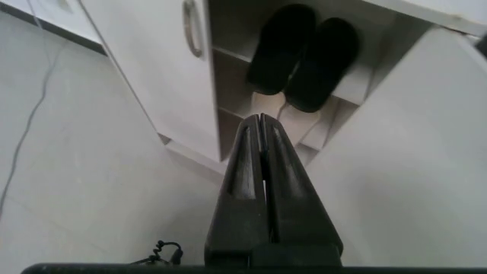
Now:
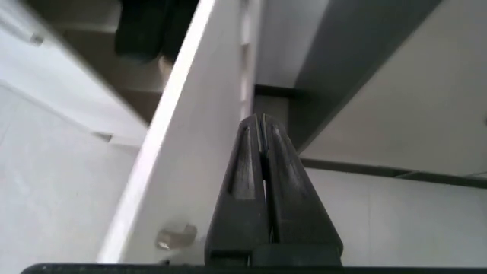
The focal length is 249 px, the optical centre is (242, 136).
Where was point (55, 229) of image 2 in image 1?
[93, 209]
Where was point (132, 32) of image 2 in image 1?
[264, 66]
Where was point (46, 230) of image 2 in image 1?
[85, 208]
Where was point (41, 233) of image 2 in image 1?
[80, 208]
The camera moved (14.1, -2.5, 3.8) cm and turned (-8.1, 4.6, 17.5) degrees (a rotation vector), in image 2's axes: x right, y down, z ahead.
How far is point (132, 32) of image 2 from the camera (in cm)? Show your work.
In image 1: (264, 66)
Lens distortion: small
With the camera's turn undone = (264, 66) rotated by (8.1, -4.6, -17.5) degrees = (216, 26)
Shift in x = 216 - 132 = 84 px
Pixels from centre = 216 - 242 = -26 px
Depth = (focal length * move right - pixels from centre * move ahead) / shift = (249 * 14.1 - (-26) * 3.8) / 84 = (3510.9 - (-98.8)) / 84 = 3609.7 / 84 = 43.0 cm
